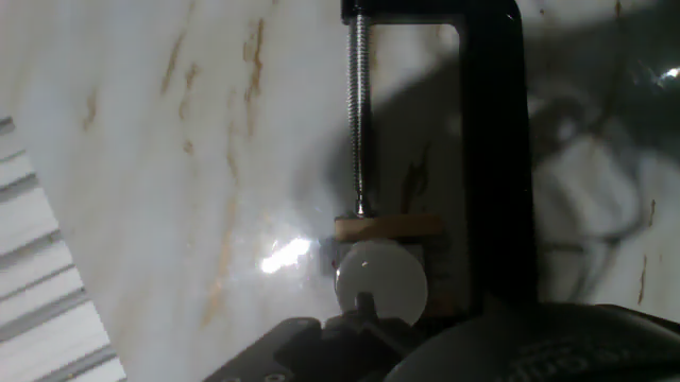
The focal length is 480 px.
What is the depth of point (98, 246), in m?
0.347
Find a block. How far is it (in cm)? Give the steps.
Location: (388, 227)
Edge pixels: (335, 230), (444, 223)
Apparent span = √((444 − 335)² + (230 − 223)²) = 109 px
Real span ≈ 7.7 cm
Depth = focal length × real span / apparent span = 480 × 7.7 / 109 = 33.9 cm
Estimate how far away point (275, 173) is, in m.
0.351
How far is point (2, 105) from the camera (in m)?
0.347
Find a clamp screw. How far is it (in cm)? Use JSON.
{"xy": [361, 106], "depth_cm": 35.4}
